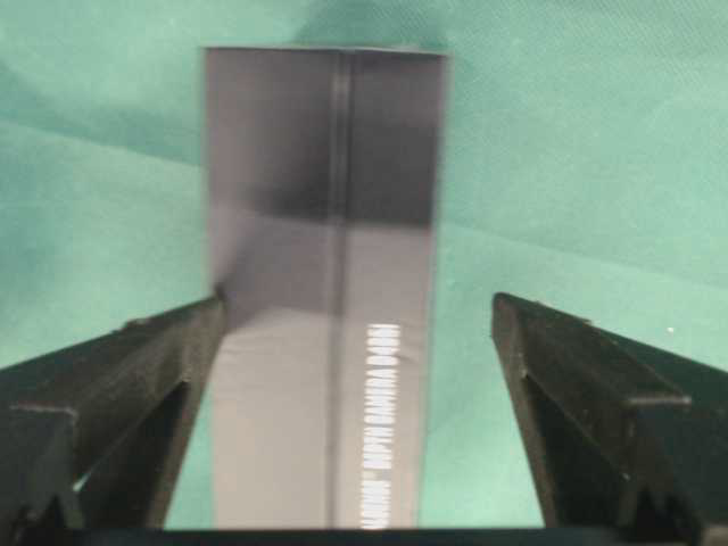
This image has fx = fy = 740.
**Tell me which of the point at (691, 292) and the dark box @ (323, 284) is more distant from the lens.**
That would be the point at (691, 292).

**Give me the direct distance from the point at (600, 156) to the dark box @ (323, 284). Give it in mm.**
Looks like 119mm.

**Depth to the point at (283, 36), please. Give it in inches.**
The point at (283, 36) sits about 9.5in away.

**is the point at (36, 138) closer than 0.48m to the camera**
yes

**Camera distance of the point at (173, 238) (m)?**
Close to 0.266m.

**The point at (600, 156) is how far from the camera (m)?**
0.239m or so.

